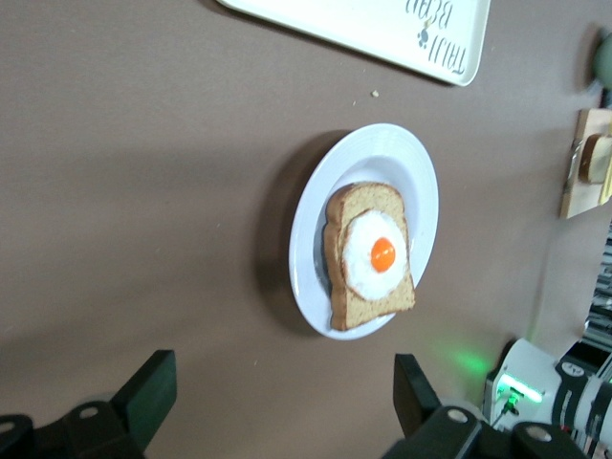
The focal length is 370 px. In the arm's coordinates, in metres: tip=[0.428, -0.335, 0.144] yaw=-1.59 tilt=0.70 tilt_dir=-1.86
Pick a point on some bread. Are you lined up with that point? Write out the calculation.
Bread: at (354, 200)
Where the gripper would land if lowered straight down: (167, 279)
Error right in the image ≈ 0.176 m
Error up in the image ≈ 0.040 m
Image right, in the arm's axes = (cos(yaw), sin(yaw)) = (cos(-1.59), sin(-1.59)) = (-0.019, -1.000)
Image up, in the arm's axes = (-sin(yaw), cos(yaw)) = (1.000, -0.019)
Move = error right × image right + error up × image up = 0.176 × (-0.019, -1.000) + 0.040 × (1.000, -0.019) = (0.037, -0.177) m
Goal = tip + move = (0.428, -0.335) + (0.037, -0.177) = (0.465, -0.512) m
Length of the move = √(0.037² + (-0.177)²) = 0.181 m
Lined up (within 0.02 m)? 0.181 ≥ 0.02, so no
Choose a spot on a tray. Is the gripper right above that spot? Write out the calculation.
Tray: at (432, 37)
Where the gripper would land if lowered straight down: (167, 279)
Error right in the image ≈ 0.314 m
Error up in the image ≈ 0.205 m
Image right, in the arm's axes = (cos(yaw), sin(yaw)) = (cos(-1.59), sin(-1.59)) = (-0.019, -1.000)
Image up, in the arm's axes = (-sin(yaw), cos(yaw)) = (1.000, -0.019)
Move = error right × image right + error up × image up = 0.314 × (-0.019, -1.000) + 0.205 × (1.000, -0.019) = (0.199, -0.318) m
Goal = tip + move = (0.428, -0.335) + (0.199, -0.318) = (0.627, -0.653) m
Length of the move = √(0.199² + (-0.318)²) = 0.375 m
Lined up (within 0.02 m)? 0.375 ≥ 0.02, so no
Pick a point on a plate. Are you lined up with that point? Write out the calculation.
Plate: at (385, 153)
Where the gripper would land if lowered straight down: (167, 279)
Error right in the image ≈ 0.211 m
Error up in the image ≈ 0.084 m
Image right, in the arm's axes = (cos(yaw), sin(yaw)) = (cos(-1.59), sin(-1.59)) = (-0.019, -1.000)
Image up, in the arm's axes = (-sin(yaw), cos(yaw)) = (1.000, -0.019)
Move = error right × image right + error up × image up = 0.211 × (-0.019, -1.000) + 0.084 × (1.000, -0.019) = (0.080, -0.213) m
Goal = tip + move = (0.428, -0.335) + (0.080, -0.213) = (0.508, -0.548) m
Length of the move = √(0.080² + (-0.213)²) = 0.228 m
Lined up (within 0.02 m)? 0.228 ≥ 0.02, so no
